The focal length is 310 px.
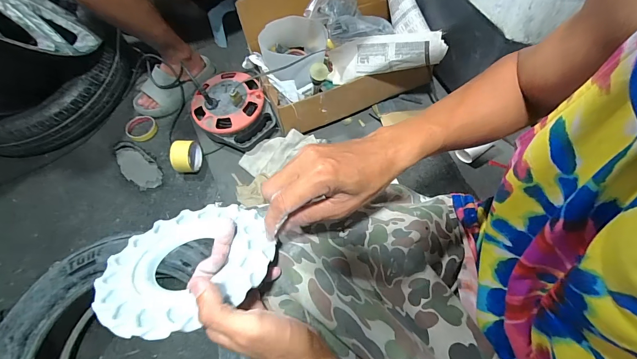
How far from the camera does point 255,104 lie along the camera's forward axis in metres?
0.864

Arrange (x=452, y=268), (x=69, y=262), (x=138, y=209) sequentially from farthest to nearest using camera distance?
(x=138, y=209) > (x=69, y=262) > (x=452, y=268)

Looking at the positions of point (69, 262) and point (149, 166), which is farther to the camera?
point (149, 166)

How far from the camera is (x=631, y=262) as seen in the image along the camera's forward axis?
0.168 metres

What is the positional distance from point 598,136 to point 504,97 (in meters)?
0.146

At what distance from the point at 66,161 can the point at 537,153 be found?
114.8 cm

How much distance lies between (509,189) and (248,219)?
0.887 feet

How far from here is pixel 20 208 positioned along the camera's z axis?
2.842ft

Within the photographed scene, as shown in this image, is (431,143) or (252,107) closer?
(431,143)

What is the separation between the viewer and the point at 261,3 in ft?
2.661

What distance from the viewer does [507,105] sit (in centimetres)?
35.3

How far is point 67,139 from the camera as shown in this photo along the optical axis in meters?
0.923

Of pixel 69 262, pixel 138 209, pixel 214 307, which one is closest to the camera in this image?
pixel 214 307

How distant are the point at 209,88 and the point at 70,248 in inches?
21.80

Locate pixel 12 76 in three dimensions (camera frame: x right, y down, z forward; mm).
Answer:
(-773, -260, 791)

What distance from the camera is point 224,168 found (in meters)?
0.900

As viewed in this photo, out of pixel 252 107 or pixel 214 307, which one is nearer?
pixel 214 307

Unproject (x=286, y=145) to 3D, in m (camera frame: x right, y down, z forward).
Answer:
(-0.084, -0.091, 0.830)

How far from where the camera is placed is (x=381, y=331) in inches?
11.74

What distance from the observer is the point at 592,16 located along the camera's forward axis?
23.5 centimetres

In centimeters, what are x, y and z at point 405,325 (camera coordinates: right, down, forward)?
(9.1, 15.4, 33.0)

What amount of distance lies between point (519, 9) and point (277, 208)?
59.7 centimetres

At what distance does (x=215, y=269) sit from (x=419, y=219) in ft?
0.800
